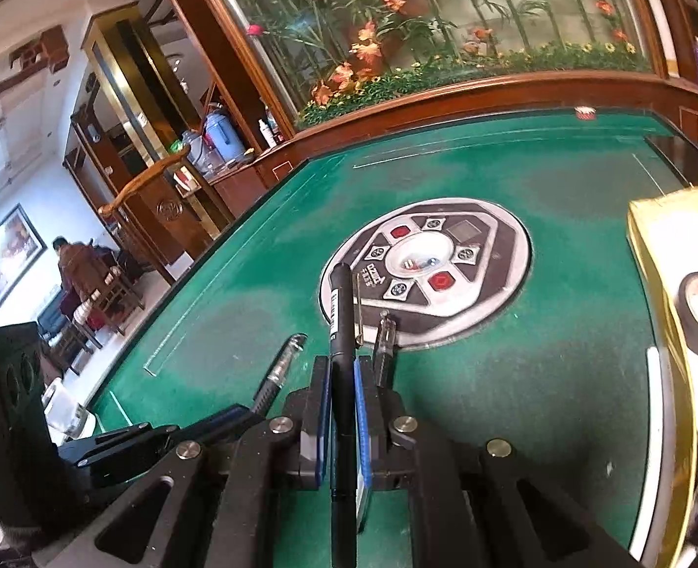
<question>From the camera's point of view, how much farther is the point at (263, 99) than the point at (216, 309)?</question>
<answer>approx. 97.4cm</answer>
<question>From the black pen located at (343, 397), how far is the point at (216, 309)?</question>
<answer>approx. 28.8cm</answer>
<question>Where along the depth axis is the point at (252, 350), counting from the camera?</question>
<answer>approx. 26.2cm</answer>
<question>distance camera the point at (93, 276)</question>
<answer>approx. 223.5cm</answer>
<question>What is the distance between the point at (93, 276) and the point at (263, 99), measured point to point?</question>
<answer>approx. 247.6cm</answer>
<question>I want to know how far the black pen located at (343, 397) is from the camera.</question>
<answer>approx. 11.0cm</answer>
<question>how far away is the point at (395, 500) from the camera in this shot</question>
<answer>approx. 12.3cm</answer>
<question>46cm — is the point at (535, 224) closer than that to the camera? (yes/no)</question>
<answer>yes</answer>
